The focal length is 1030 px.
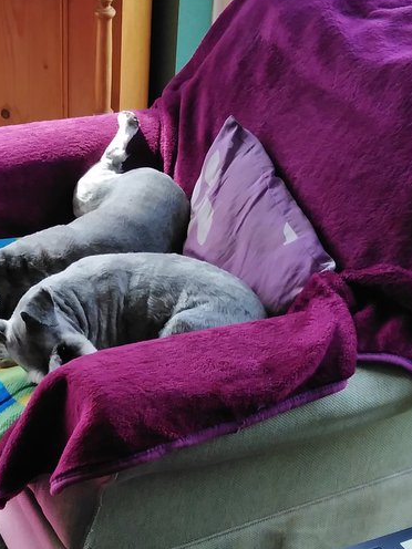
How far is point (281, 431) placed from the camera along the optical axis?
1436 mm

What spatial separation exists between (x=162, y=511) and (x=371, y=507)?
418 millimetres

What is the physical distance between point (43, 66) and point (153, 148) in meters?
0.57

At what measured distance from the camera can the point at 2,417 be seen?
1589 mm

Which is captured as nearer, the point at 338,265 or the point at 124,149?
the point at 338,265

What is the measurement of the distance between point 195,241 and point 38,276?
11.8 inches

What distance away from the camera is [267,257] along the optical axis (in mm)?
1745

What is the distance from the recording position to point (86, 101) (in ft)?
8.49

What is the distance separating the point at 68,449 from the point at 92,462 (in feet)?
0.13

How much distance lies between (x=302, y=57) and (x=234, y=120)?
0.17 m

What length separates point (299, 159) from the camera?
182cm

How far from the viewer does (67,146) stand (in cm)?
209

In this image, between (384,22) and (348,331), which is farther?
(384,22)

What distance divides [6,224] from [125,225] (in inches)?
12.4

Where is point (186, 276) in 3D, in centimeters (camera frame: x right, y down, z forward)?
(-3, 0, 170)

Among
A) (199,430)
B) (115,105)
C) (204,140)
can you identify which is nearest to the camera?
(199,430)

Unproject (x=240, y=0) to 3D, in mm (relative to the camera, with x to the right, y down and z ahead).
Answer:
(65, -542, 2134)

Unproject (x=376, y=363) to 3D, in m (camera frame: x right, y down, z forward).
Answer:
(0.24, 0.13, 1.51)

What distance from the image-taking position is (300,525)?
165 cm

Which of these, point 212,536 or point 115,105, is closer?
point 212,536

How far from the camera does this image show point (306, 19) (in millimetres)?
1921

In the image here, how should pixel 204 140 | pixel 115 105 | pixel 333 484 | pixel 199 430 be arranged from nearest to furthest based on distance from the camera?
pixel 199 430 < pixel 333 484 < pixel 204 140 < pixel 115 105

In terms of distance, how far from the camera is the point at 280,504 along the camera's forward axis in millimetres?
1596
